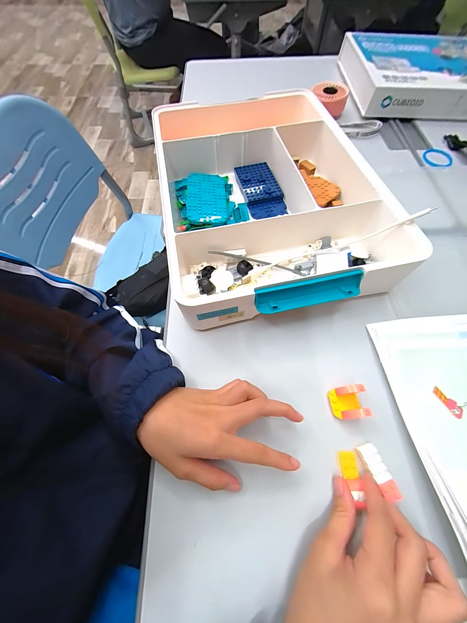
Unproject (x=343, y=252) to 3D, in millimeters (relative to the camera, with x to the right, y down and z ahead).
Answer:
(170, -91, 353)

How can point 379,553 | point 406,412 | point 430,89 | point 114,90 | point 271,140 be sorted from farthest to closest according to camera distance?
point 114,90 → point 430,89 → point 271,140 → point 406,412 → point 379,553

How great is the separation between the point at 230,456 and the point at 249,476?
0.055 metres

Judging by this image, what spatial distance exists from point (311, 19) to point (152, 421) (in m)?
2.895

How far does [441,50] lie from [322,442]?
945mm

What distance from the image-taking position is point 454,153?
45.7 centimetres

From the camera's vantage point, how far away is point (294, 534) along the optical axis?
211 millimetres

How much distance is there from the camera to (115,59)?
1.185 metres

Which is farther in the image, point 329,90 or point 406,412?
point 329,90

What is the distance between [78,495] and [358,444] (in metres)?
0.282

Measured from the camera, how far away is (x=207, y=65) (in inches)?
27.81

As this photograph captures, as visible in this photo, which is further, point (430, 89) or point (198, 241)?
point (430, 89)

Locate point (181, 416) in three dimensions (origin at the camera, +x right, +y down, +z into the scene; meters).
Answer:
(-0.050, 0.101, 0.218)

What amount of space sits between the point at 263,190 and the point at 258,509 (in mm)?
433

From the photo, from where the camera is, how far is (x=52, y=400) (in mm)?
222

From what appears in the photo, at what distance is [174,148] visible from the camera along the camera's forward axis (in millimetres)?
391

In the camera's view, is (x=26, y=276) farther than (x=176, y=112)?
No

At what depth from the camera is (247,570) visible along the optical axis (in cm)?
20.1

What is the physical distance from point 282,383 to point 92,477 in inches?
8.77

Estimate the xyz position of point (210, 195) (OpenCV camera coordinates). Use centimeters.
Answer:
(-3.9, -19.5, 38.3)

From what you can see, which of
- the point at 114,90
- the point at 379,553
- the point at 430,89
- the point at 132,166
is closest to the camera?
the point at 379,553

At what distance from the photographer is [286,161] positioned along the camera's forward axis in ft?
1.424

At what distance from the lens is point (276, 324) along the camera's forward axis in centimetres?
30.9
